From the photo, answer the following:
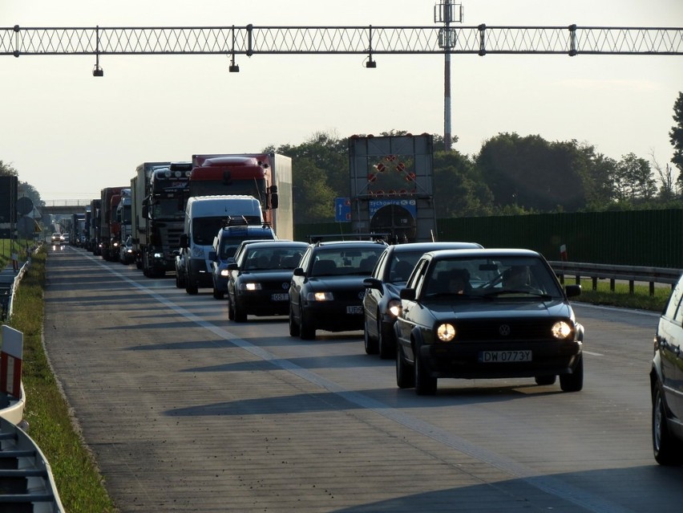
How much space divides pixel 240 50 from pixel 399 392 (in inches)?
1316

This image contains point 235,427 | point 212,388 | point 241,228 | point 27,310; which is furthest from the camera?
point 241,228

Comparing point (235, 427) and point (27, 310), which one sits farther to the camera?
point (27, 310)

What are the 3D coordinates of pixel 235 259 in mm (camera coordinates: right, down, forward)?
(-2157, 65, 32719)

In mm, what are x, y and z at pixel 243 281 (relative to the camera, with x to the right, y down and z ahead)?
(-1760, 445, 28875)

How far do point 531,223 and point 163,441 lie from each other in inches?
1781

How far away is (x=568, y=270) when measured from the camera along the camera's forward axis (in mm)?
40844

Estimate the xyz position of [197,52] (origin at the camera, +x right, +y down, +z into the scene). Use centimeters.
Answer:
(-434, -614, 4859)

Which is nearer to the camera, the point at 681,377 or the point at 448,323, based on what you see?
the point at 681,377

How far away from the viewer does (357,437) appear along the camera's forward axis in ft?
38.9

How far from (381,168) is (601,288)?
21.6 ft

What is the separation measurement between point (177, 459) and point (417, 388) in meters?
4.58

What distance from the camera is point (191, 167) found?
5006 cm

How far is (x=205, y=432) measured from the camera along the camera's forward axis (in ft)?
40.6

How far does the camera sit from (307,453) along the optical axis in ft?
36.1

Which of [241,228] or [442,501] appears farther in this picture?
[241,228]

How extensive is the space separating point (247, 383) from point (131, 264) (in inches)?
2470

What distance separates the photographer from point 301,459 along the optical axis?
35.2 ft

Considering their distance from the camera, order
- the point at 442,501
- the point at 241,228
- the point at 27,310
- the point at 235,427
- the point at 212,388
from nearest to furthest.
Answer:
the point at 442,501 → the point at 235,427 → the point at 212,388 → the point at 27,310 → the point at 241,228

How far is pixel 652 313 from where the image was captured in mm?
29797

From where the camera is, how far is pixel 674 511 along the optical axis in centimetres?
840

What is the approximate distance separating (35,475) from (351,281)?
1523 cm

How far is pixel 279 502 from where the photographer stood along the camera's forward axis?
29.3 feet
